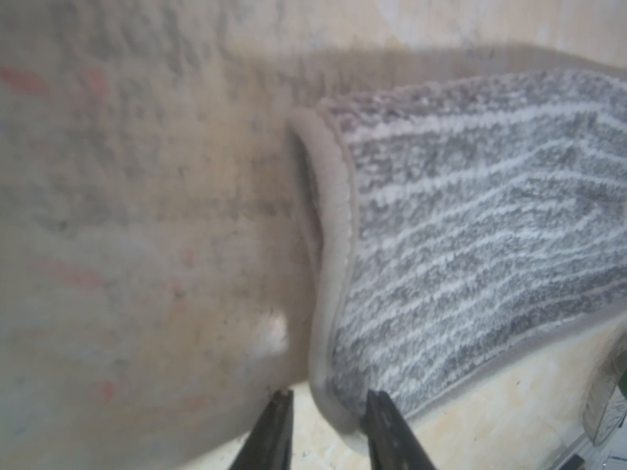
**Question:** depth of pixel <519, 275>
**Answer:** Close to 11.6cm.

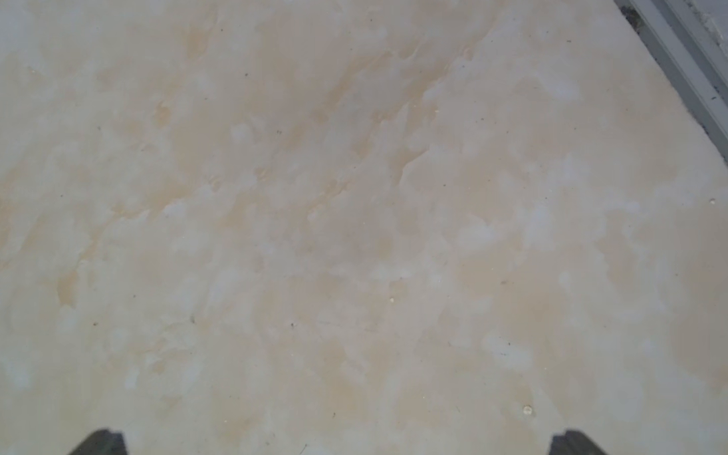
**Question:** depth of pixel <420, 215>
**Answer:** Close to 24.3cm.

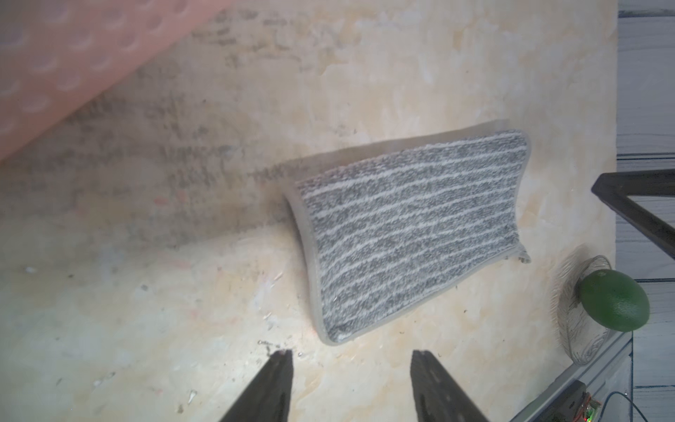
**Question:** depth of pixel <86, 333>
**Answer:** Close to 12.0cm.

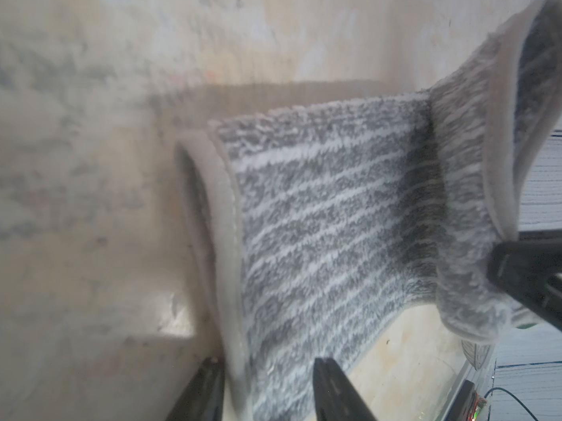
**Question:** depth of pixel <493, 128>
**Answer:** Close to 10.1cm.

